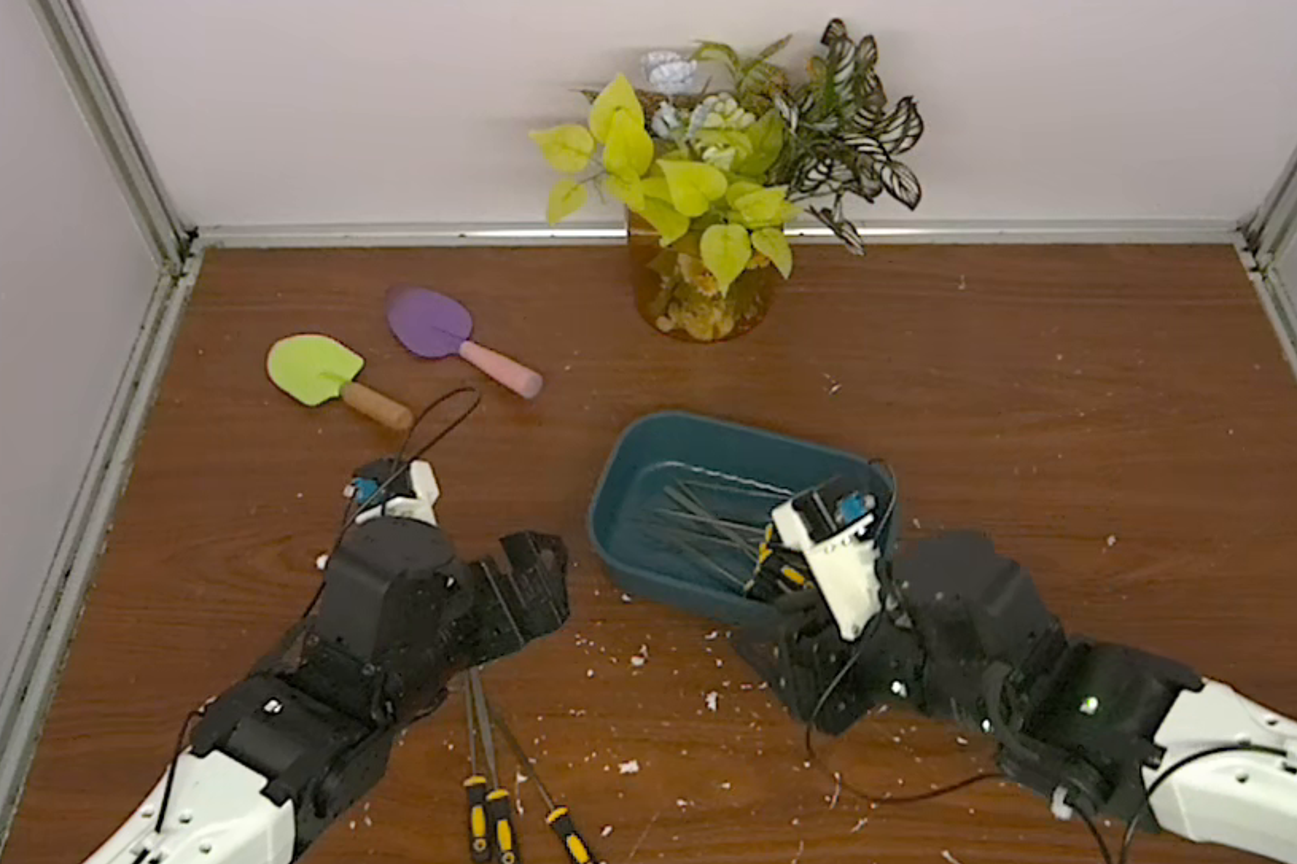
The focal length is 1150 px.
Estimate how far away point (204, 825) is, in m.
0.533
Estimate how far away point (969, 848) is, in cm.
84.3
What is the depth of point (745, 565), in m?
0.981
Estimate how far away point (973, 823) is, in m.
0.855
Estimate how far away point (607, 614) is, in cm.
96.7
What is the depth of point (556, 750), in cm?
89.3
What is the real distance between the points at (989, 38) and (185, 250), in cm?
86.8
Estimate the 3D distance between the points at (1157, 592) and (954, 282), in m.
0.377
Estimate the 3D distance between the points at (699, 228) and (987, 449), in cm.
35.0
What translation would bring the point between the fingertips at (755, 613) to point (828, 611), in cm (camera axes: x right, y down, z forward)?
3.7, -2.3, -9.1
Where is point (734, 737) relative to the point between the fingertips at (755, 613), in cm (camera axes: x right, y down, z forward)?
-0.7, 11.9, 9.6
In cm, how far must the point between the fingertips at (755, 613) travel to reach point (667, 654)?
17.1
